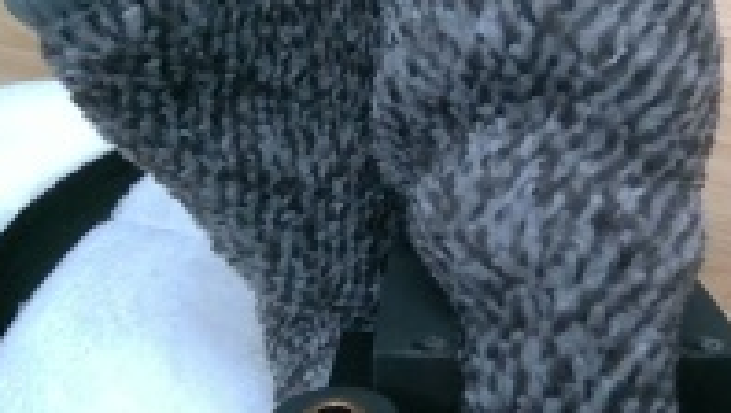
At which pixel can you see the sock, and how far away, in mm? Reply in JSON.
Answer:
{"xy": [548, 171], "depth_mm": 72}

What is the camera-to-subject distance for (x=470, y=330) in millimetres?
75

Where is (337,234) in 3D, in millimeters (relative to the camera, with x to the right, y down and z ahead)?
(-3, 3, 98)

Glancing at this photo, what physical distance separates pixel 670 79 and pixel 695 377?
0.092ft

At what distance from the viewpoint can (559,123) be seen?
7.3cm

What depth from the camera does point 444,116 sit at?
7.7 centimetres

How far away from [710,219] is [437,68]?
0.197 meters

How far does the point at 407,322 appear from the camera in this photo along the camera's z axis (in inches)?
3.09

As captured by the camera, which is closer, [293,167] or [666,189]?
[666,189]

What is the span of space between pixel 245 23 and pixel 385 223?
0.028m

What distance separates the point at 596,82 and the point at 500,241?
17mm

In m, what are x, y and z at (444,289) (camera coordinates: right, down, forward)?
(0.008, 0.008, 0.079)

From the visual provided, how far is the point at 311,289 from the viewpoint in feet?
0.326

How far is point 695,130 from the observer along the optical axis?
0.073 m

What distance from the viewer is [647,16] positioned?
71mm

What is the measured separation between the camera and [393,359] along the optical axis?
74mm

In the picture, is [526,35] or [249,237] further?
[249,237]
